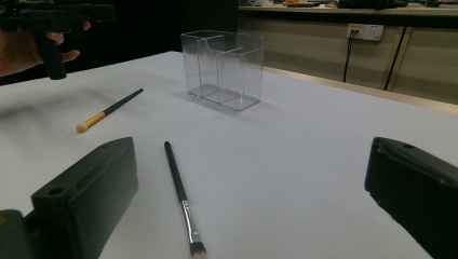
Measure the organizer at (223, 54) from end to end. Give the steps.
Real size ≈ 12.4 cm
Endpoints: (221, 31), (221, 104)
Apparent size = 104 − 31 = 73 px
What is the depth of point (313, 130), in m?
0.30
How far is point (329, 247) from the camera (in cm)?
16.3
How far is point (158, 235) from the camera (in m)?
0.18
